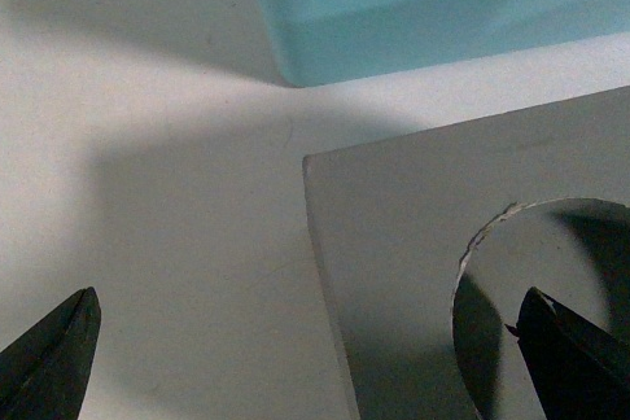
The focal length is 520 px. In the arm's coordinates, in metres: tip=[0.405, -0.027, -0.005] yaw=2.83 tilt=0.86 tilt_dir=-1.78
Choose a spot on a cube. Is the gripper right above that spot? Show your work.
Cube: at (394, 243)
Spot straight below the gripper: (300, 322)
Error right in the picture: about 0.019 m
Error up in the picture: about 0.009 m
Picture right, in the arm's axes = (cos(yaw), sin(yaw)) = (cos(2.83), sin(2.83)) = (-0.952, 0.307)
Picture up, in the arm's axes = (-sin(yaw), cos(yaw)) = (-0.307, -0.952)
Move = error right * picture right + error up * picture up = 0.019 * (-0.952, 0.307) + 0.009 * (-0.307, -0.952) = (-0.021, -0.003) m
Goal = tip + move = (0.405, -0.027) + (-0.021, -0.003) = (0.384, -0.030) m
Length of the move = sqrt((-0.021)^2 + (-0.003)^2) = 0.021 m
Lined up (within 0.02 m)? 0.021 >= 0.02, so no
